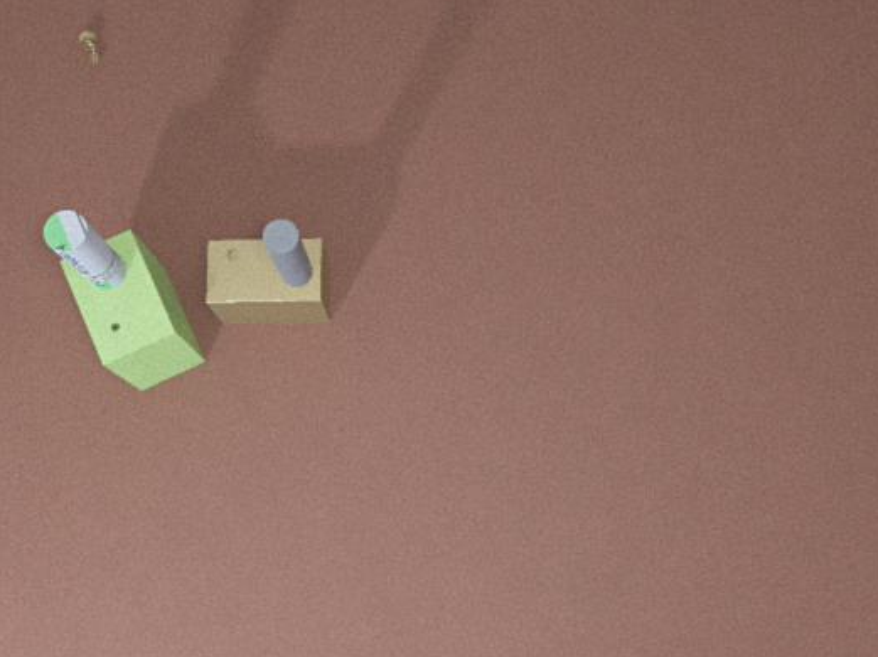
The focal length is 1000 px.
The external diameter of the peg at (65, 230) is 2.3 centimetres.
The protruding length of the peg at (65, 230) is 7.0 centimetres.
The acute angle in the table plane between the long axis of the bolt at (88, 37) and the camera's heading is 20 degrees.
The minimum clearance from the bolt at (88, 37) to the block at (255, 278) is 18.2 centimetres.
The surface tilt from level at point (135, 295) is 0 degrees.
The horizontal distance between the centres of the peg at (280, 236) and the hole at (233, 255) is 4.2 centimetres.
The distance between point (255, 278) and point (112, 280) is 8.8 centimetres.
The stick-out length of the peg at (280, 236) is 6.4 centimetres.
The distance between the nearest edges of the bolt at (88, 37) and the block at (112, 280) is 16.5 centimetres.
